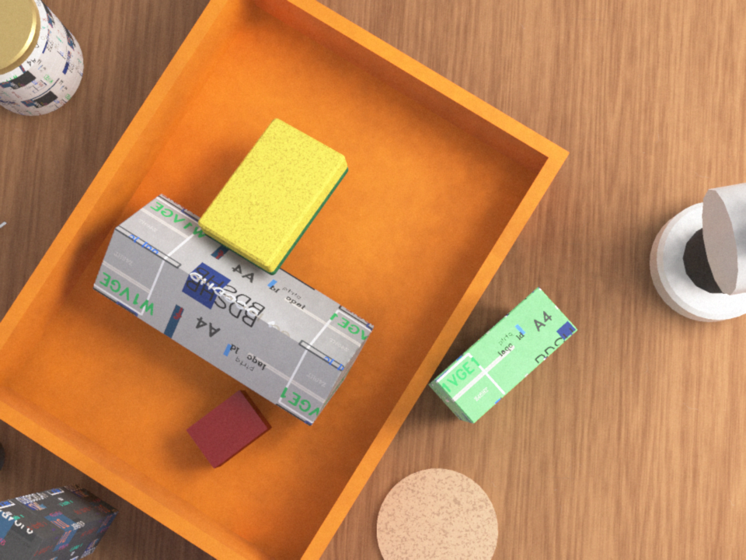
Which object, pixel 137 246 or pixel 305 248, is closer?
pixel 137 246

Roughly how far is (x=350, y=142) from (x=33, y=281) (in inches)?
10.95

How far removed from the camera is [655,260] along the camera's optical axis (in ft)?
3.067

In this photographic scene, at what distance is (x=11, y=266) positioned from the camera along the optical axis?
38.37 inches

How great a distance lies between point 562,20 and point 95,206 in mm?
414

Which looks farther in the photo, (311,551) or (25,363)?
(25,363)

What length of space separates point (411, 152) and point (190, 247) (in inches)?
8.02

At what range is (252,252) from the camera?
88.4 cm

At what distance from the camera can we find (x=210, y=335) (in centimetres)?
89.2

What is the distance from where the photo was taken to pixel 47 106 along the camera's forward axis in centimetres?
96.8

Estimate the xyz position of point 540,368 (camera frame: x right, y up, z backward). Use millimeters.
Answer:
(136, -72, -954)

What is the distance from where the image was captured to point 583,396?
3.121ft

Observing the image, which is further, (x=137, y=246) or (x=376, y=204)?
(x=376, y=204)

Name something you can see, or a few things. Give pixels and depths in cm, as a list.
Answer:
- sponge (273, 196): 89.7 cm

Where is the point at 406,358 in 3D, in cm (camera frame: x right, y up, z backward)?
(2.8, -6.4, -95.5)

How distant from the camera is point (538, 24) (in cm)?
98.5

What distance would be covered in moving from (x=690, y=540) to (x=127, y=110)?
580 mm

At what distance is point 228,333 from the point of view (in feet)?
2.902
